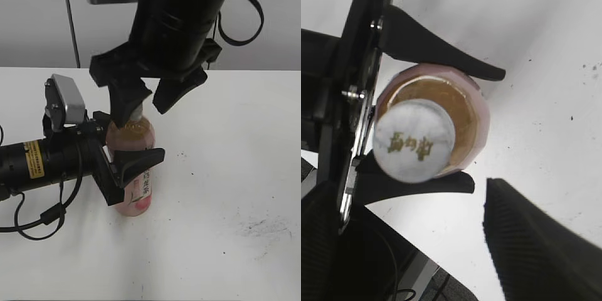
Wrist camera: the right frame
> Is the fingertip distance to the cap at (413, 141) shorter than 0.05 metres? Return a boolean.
True
